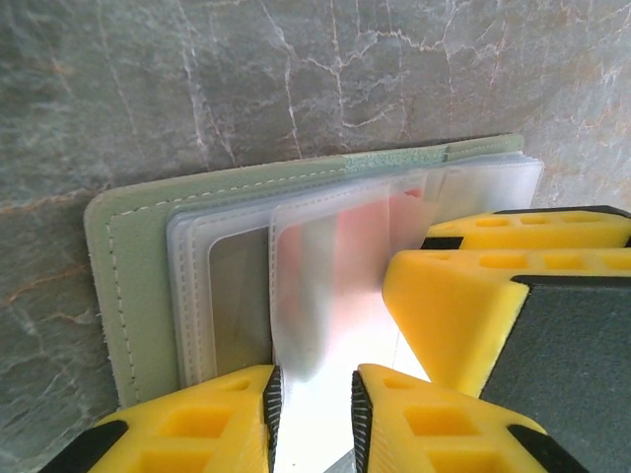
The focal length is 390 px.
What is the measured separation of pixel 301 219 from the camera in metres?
0.09

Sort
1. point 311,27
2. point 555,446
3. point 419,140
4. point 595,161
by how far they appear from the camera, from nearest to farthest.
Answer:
point 555,446 < point 311,27 < point 419,140 < point 595,161

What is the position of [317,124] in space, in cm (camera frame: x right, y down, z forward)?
(0.2, -2.6, 8.9)

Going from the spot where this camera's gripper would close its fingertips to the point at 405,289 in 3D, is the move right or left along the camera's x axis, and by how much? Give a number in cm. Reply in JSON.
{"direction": "right", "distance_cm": 2.4}

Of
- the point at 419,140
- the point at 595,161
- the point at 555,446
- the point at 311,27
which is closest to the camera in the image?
the point at 555,446

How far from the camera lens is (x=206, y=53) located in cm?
6.8

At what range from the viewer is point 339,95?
3.57 inches

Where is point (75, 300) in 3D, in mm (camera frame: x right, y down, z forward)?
(-41, 11, 68)

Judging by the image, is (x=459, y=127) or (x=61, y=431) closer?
(x=61, y=431)

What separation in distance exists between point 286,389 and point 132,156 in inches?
2.73

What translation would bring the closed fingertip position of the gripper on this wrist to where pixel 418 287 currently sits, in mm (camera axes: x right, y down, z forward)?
(26, -22, 3)

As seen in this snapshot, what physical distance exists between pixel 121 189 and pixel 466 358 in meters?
0.08

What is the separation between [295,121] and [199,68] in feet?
0.08

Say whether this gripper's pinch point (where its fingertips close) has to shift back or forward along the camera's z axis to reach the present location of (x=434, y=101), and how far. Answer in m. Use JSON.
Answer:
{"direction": "forward", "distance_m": 0.021}

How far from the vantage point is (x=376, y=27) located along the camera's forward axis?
0.297 feet

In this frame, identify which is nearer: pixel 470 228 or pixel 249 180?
pixel 249 180

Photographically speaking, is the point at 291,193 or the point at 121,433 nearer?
the point at 121,433

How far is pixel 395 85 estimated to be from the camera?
0.333ft

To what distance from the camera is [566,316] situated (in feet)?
0.24

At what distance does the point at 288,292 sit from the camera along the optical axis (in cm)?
9.0

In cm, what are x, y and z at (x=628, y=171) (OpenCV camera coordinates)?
(25.6, -5.3, 30.9)

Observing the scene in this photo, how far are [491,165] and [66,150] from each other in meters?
0.13

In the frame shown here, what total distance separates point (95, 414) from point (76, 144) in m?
0.05

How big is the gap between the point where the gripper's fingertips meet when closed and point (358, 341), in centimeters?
2.7

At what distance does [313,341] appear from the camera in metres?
0.10

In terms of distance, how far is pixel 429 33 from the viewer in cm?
10.3

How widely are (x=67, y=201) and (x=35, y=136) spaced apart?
11mm
